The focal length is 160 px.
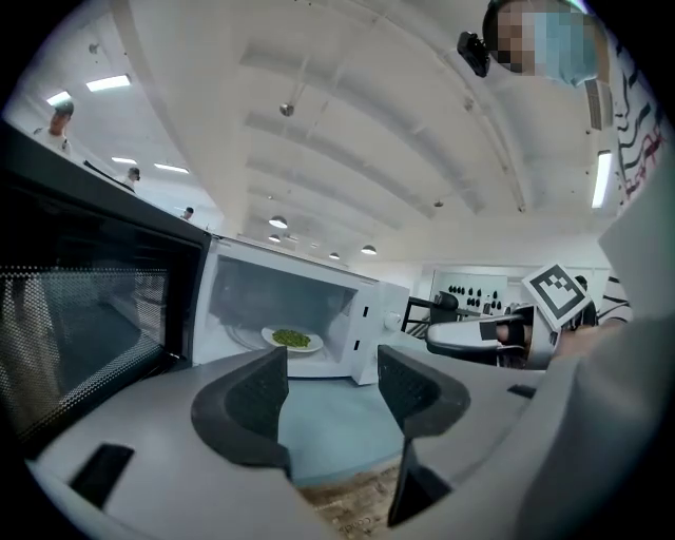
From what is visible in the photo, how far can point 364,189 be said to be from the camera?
12.711 ft

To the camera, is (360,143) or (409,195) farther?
(409,195)

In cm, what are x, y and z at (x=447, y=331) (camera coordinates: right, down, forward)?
(11.9, 6.6, 14.5)

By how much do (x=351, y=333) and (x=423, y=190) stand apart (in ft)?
13.96

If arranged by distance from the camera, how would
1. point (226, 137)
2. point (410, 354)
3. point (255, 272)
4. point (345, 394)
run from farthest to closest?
point (226, 137), point (255, 272), point (345, 394), point (410, 354)

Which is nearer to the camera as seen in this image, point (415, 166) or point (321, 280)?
point (321, 280)

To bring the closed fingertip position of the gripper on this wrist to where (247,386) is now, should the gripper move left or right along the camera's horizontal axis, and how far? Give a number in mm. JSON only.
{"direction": "left", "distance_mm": 44}

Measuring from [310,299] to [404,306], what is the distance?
328mm

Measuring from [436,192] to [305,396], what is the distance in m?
4.45

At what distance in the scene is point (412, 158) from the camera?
2.59 meters

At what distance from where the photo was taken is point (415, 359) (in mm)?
66

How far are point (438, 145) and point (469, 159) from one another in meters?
0.68

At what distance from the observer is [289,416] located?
0.20m

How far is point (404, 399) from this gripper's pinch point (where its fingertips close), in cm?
5.5

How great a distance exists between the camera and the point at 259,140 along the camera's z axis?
2671 millimetres

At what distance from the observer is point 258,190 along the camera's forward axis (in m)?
4.08

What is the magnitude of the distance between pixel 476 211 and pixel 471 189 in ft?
3.02

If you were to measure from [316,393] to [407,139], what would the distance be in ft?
11.12

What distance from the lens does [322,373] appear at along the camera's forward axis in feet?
1.03

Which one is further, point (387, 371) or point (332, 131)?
point (332, 131)

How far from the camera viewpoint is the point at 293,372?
11.37 inches

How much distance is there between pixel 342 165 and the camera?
3.19 meters

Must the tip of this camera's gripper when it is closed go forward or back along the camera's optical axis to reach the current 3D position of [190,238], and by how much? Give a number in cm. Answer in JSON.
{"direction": "forward", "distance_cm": 5.5}

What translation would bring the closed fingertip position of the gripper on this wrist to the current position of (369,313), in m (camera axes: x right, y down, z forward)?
(0.066, 0.044, 0.238)

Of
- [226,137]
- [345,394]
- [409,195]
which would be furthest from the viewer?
[409,195]

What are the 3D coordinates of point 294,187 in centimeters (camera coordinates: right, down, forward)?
(-114.3, -229.0, 400.1)

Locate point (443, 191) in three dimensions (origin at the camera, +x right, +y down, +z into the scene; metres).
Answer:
(2.535, -1.885, 3.143)
